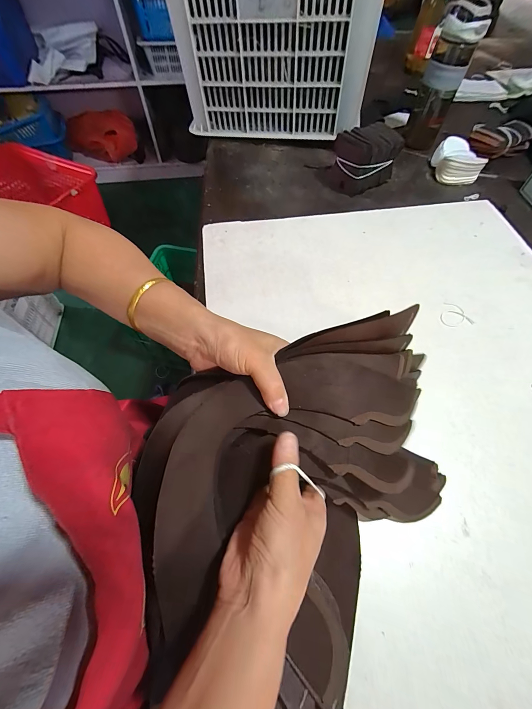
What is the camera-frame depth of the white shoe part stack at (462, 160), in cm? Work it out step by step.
Edge pixels: (435, 149), (477, 179)
Actual size across the line of sight ≈ 11.2 cm
Size in pixels = √((477 - 435)² + (179 - 149)²) = 52 px
Focal length ≈ 290 px
Distance = focal length · actual size / size in pixels = 290 · 11.2 / 52 = 62.5 cm
